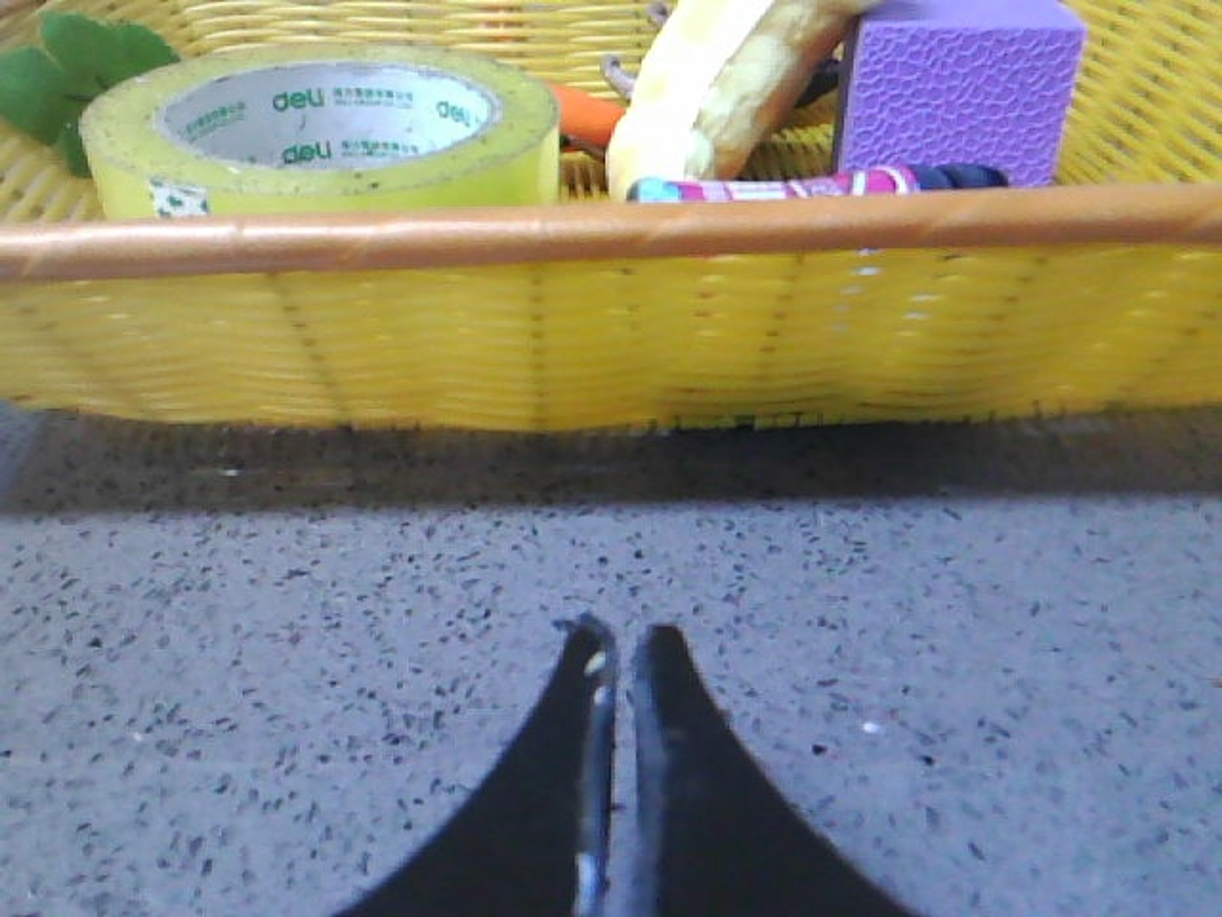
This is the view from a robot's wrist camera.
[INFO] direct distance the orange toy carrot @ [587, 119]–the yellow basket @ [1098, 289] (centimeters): 19.4
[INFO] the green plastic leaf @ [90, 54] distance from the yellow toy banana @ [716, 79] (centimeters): 18.5
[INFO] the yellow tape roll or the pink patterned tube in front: pink patterned tube
